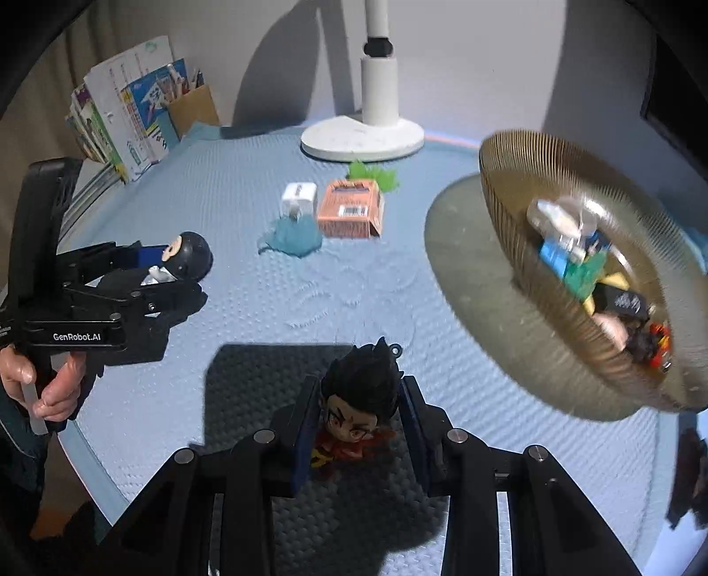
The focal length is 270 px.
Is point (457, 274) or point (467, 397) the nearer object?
point (467, 397)

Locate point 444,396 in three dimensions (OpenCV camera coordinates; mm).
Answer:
(46, 44, 134)

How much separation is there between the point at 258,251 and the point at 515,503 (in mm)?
216

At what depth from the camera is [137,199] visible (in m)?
0.295

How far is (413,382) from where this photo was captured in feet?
0.359

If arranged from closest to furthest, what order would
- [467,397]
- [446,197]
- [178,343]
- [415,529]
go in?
[415,529] → [467,397] → [178,343] → [446,197]

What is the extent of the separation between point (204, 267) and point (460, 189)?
9.24 inches

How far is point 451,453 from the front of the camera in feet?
0.230

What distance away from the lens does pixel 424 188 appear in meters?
0.231

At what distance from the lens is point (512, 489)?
5.9 cm

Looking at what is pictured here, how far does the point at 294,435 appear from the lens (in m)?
0.079

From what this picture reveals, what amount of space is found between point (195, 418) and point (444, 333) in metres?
0.157

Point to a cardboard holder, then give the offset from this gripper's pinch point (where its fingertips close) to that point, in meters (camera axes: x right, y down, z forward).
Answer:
(194, 108), offset (-0.309, -0.424, 0.211)

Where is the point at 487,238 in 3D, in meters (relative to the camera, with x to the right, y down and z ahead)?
(0.104, -0.059, 0.192)

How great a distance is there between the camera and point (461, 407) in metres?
0.129

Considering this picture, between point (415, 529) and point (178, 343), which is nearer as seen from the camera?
point (415, 529)

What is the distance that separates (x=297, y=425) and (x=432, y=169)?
271 mm

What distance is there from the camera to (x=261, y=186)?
0.833 feet

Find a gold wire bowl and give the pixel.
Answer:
(575,284)
